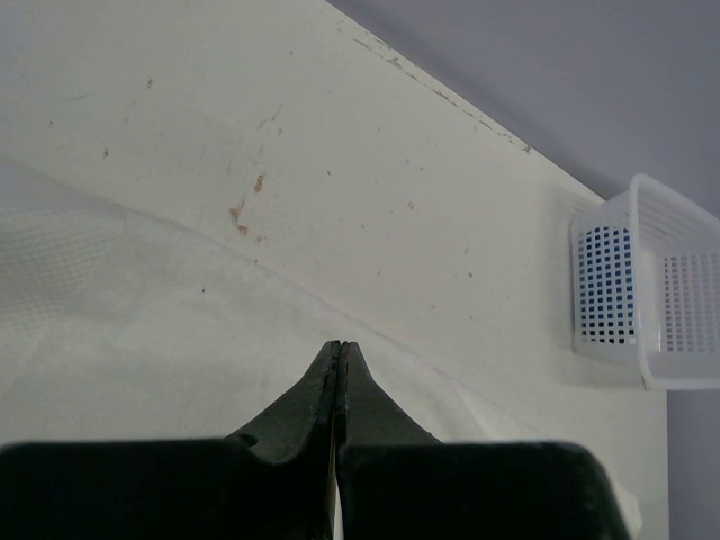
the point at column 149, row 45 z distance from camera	0.311m
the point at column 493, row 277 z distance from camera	0.511m
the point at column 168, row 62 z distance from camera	0.318m
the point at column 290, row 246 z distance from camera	0.360m
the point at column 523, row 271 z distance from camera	0.548m
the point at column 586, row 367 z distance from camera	0.611m
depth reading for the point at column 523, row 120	0.560m
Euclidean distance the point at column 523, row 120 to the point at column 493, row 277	0.213m
